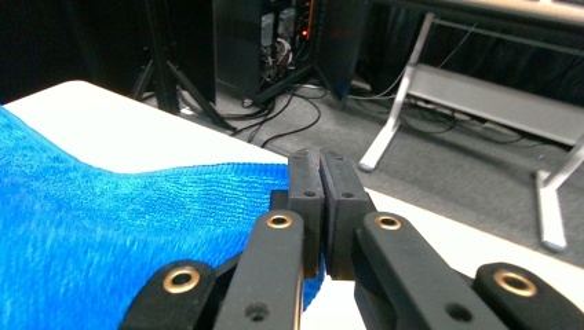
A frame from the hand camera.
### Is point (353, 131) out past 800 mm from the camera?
yes

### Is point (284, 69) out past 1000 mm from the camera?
yes

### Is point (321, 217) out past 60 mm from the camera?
yes

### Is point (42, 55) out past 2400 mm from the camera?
no

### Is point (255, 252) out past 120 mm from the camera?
no

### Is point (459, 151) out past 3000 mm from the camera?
no

